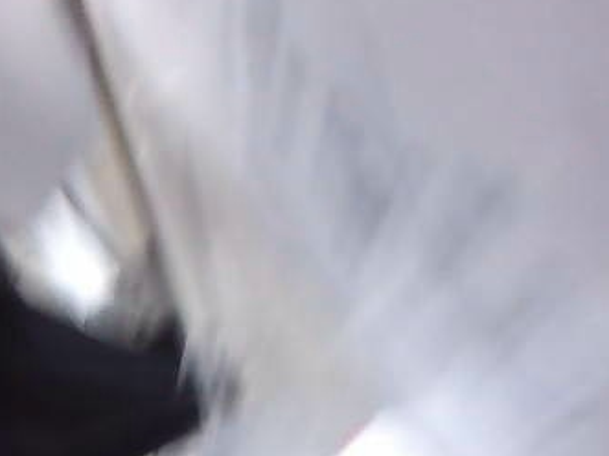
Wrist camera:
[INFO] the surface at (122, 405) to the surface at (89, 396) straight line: 0.8 cm
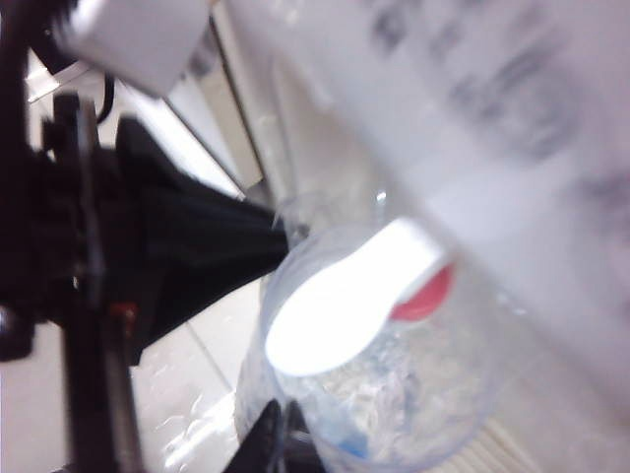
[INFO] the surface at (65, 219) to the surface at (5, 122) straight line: 3.3 cm
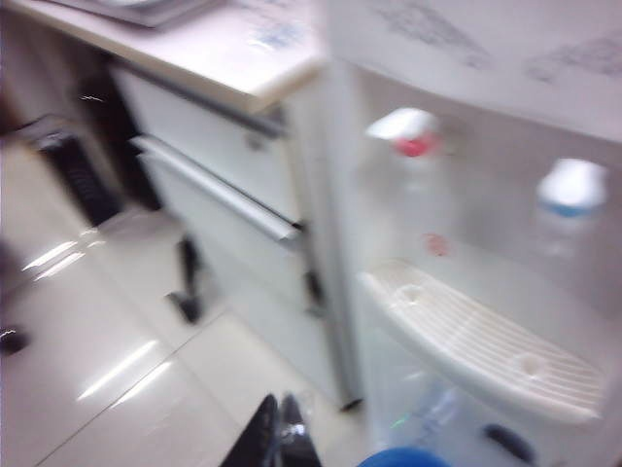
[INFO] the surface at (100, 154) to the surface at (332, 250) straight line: 115.1 cm
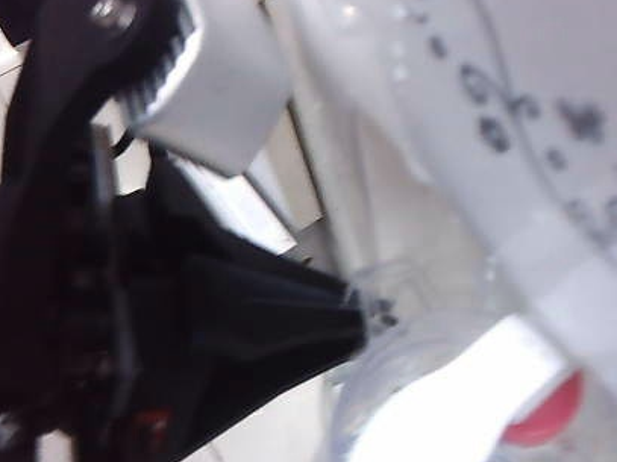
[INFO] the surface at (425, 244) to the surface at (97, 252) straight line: 8.1 cm
